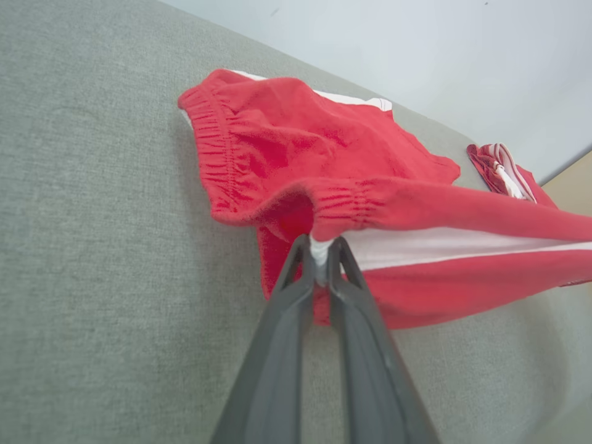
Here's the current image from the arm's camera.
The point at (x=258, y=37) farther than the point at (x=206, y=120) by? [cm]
About 37 centimeters further away.

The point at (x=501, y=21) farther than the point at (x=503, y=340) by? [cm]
About 37 centimeters further away.

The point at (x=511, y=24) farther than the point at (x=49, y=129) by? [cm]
About 48 centimeters further away.

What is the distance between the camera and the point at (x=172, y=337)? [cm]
Estimated at 13 centimeters.

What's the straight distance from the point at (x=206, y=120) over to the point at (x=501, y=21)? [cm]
Roughly 77 centimeters in a straight line.

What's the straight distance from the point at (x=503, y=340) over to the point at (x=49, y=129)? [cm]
Somewhere around 37 centimeters.

